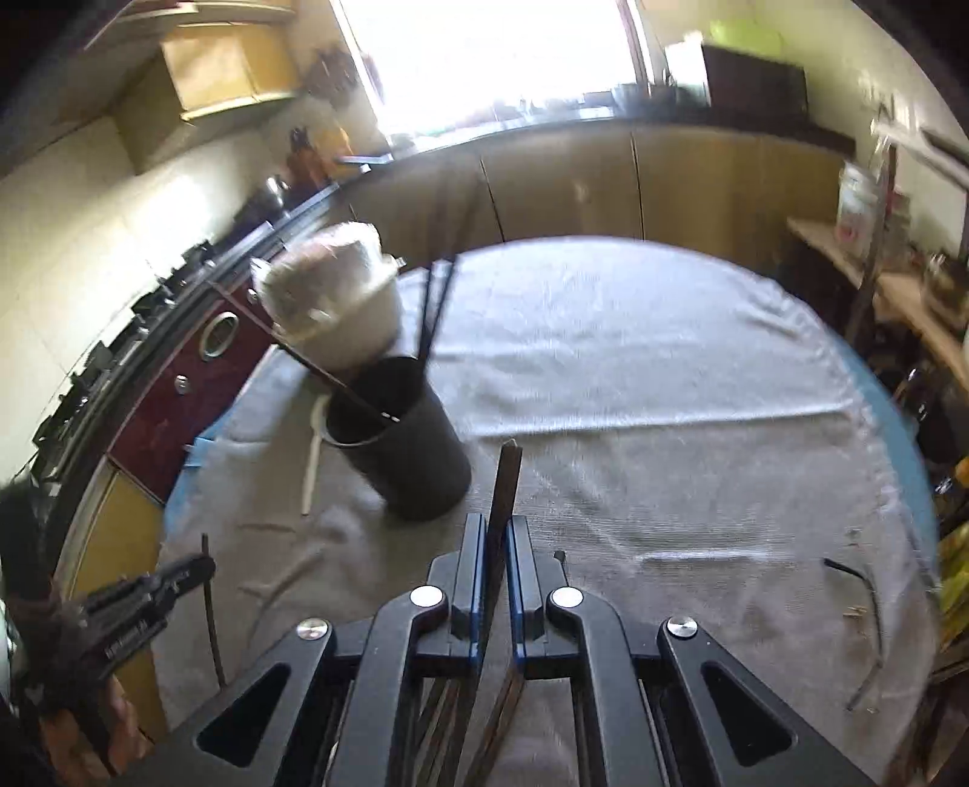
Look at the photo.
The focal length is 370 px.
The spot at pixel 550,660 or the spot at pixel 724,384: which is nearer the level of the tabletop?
It's the spot at pixel 724,384.
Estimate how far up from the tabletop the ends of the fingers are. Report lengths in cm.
I'd estimate 11.9 cm.
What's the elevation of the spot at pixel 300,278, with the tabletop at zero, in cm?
It's 13.8 cm up.
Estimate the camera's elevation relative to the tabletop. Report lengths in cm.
The camera is at 23.7 cm.
